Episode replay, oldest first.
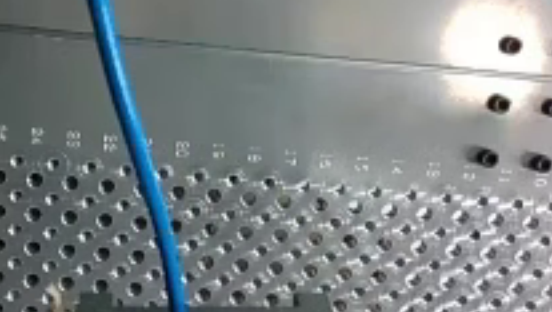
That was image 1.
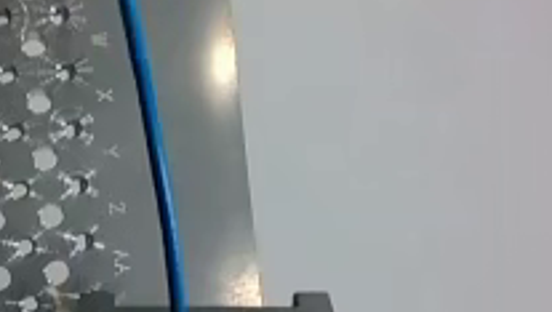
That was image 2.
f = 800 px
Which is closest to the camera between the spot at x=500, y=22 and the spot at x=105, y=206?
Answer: spot at x=105, y=206
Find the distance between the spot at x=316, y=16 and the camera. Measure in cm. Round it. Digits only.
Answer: 32
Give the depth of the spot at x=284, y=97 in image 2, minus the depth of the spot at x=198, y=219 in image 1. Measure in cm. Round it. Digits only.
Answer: -13
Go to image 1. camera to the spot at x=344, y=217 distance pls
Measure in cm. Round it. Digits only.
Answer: 46
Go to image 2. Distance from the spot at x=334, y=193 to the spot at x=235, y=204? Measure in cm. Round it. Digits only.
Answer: 5
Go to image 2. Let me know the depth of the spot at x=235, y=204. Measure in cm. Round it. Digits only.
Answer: 29
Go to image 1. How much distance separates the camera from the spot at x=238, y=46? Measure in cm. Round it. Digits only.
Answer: 43
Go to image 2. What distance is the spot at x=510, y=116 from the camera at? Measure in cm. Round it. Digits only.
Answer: 34
